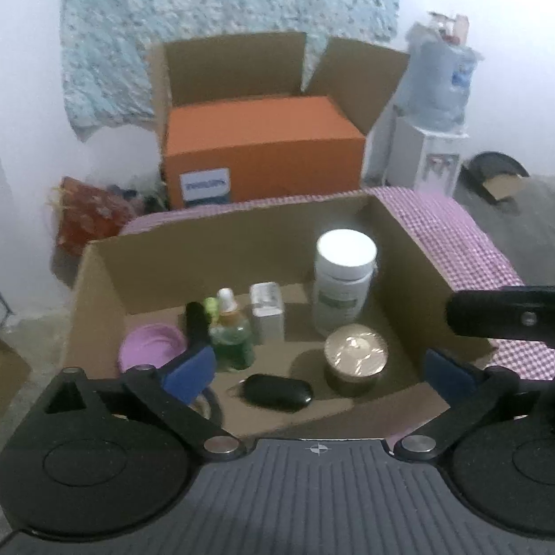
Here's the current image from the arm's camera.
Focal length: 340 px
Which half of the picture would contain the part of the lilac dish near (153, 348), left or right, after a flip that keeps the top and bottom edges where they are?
right
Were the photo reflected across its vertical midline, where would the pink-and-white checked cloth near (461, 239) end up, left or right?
left
